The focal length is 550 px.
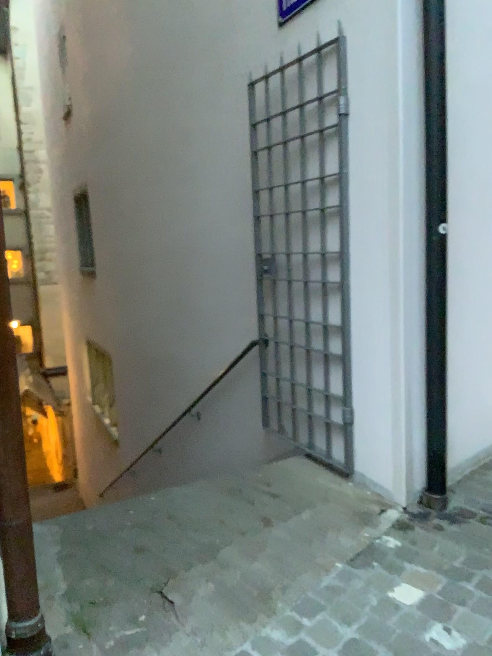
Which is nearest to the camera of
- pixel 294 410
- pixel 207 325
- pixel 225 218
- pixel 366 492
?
pixel 366 492

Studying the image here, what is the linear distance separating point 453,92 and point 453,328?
3.60 ft

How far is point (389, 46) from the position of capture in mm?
2252

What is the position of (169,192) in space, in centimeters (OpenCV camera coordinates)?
(-68, -115, 493)

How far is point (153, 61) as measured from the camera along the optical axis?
493 centimetres

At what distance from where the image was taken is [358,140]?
8.24 feet

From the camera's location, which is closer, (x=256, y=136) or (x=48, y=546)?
(x=48, y=546)

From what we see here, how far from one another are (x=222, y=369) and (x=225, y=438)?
23.0 inches

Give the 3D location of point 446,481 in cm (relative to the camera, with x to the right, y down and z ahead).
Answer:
(96, 77, 263)

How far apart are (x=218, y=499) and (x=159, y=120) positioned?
356 cm

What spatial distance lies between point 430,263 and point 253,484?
1397 mm

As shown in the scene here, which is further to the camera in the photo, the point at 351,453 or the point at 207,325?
the point at 207,325

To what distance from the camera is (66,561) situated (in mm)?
2160

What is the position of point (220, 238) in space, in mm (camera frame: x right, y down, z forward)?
(-186, -626, 4176)

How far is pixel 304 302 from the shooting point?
10.2 ft

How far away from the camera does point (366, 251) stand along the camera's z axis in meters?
2.54

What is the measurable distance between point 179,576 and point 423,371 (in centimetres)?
128

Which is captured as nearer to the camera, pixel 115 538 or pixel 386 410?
pixel 115 538

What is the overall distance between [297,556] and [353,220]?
4.96 feet

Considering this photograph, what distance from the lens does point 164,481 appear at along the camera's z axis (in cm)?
458

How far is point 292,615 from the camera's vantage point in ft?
5.97

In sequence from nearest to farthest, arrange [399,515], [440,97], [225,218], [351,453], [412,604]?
[412,604] → [440,97] → [399,515] → [351,453] → [225,218]

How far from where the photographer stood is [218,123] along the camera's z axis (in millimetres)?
4020
